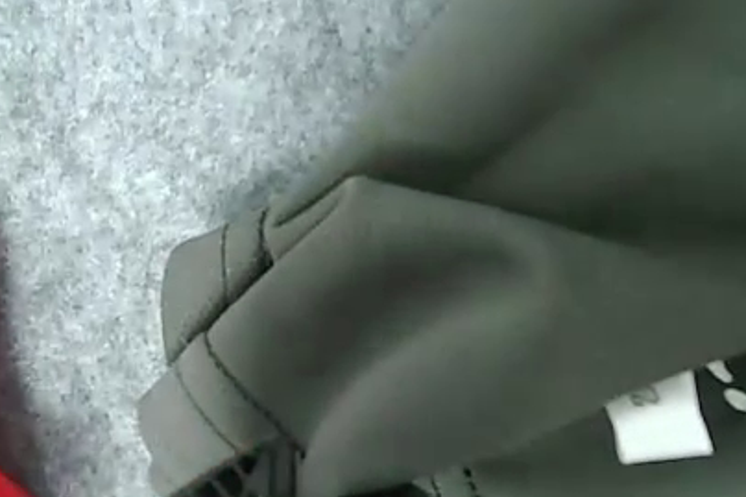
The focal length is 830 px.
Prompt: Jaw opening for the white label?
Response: 1.4 centimeters

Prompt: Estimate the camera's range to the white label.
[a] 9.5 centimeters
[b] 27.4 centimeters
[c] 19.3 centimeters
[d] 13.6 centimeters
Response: d

